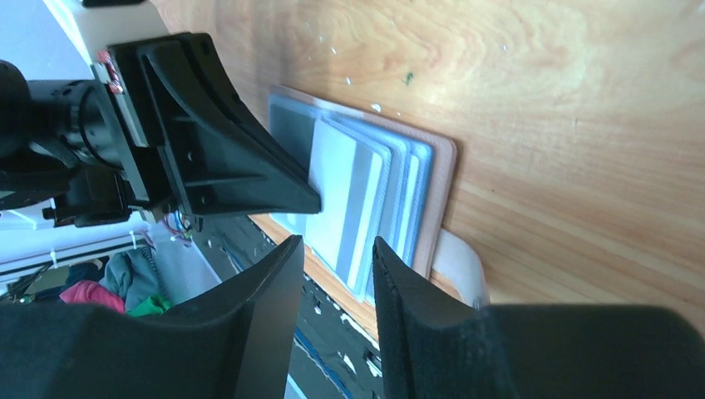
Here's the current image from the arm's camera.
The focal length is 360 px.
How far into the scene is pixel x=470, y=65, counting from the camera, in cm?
14.0 centimeters
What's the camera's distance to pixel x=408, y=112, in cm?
16.8 centimeters
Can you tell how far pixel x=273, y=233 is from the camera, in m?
0.309 meters
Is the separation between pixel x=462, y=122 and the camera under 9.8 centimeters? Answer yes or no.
no
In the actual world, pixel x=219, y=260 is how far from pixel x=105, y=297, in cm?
51.8 centimeters
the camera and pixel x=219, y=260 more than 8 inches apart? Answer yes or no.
yes
